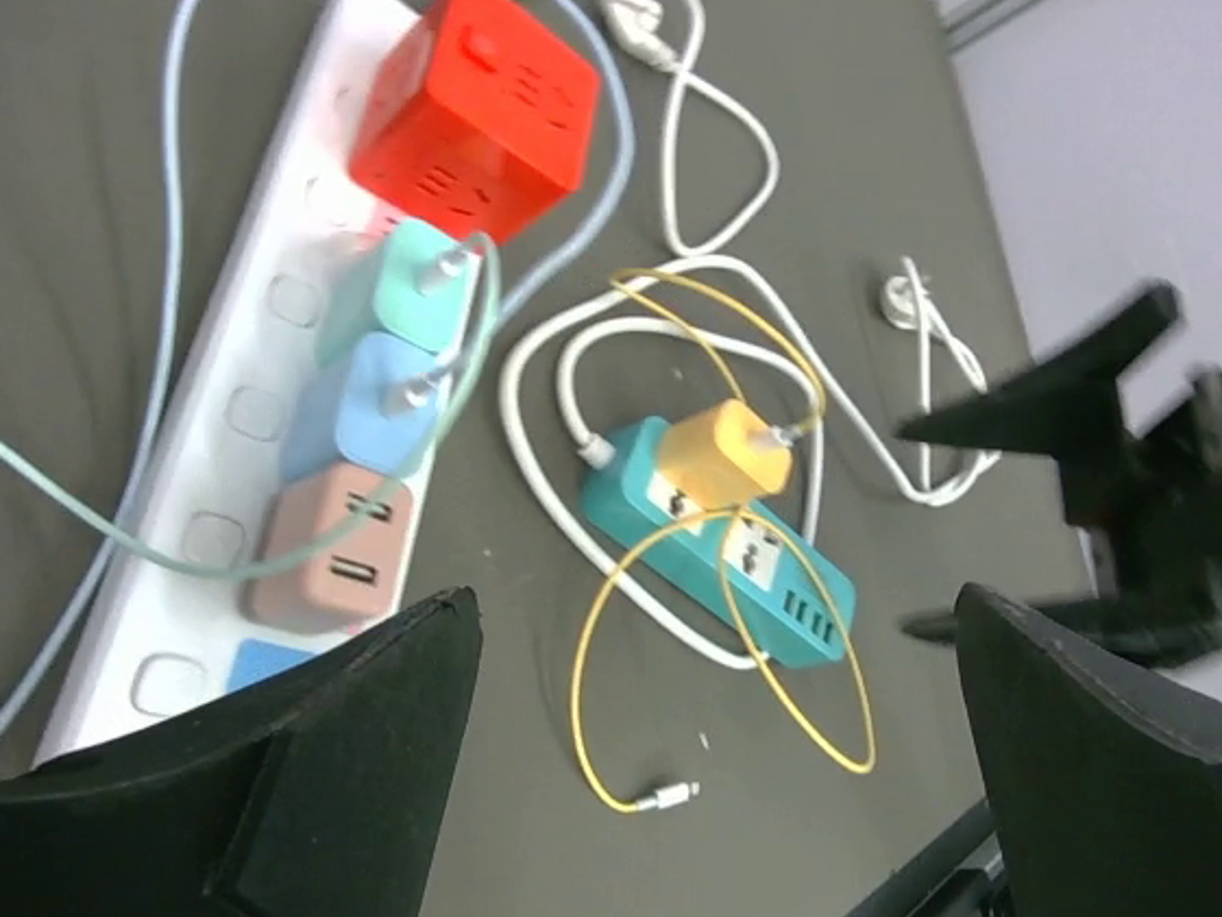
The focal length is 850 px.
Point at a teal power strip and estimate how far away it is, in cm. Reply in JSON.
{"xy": [626, 499], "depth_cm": 36.4}
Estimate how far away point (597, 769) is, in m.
0.358
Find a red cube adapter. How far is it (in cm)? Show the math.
Pixel: (482, 103)
Opposite edges: (391, 54), (562, 196)
Size in the image = √((562 - 391)² + (196 - 54)²) = 222 px
Actual size ≈ 7.6 cm
Distance from the camera = focal length · actual size / size in the image = 850 · 7.6 / 222 = 29.1 cm
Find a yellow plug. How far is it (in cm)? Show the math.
Pixel: (719, 456)
Opposite edges: (687, 421), (764, 498)
Size in the image = √((764 - 687)² + (498 - 421)²) = 109 px
Actual size ≈ 4.7 cm
Distance from the camera = focal length · actual size / size in the image = 850 · 4.7 / 109 = 36.7 cm
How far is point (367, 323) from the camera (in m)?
0.253
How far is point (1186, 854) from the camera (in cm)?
7.6
